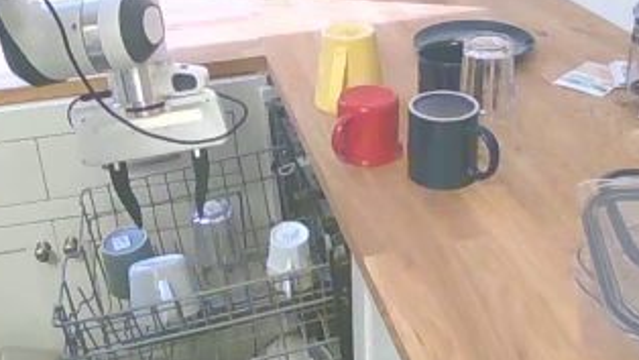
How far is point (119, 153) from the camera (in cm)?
105.5
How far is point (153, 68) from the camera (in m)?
1.019
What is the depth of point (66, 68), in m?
0.933
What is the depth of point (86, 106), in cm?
105.7
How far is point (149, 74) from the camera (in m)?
1.016
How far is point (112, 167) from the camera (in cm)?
106.5
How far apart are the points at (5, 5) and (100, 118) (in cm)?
22.7
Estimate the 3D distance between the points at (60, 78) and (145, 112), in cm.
13.4
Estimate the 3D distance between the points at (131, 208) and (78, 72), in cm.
22.8
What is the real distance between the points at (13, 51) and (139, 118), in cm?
19.5
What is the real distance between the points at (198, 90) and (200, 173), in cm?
11.8
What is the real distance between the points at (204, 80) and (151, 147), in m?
0.117
